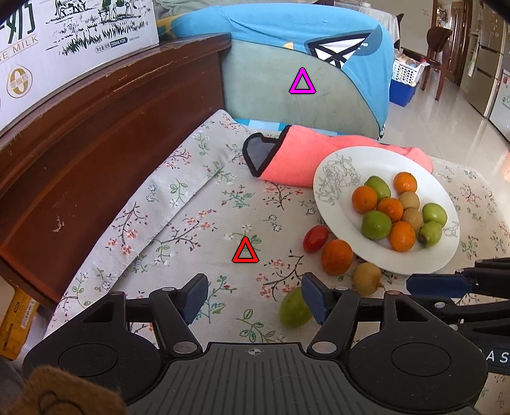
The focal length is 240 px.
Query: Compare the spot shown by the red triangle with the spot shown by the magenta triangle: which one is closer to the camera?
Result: the spot shown by the red triangle
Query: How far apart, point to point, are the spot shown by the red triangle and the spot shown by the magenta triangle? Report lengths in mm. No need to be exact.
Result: about 320 millimetres
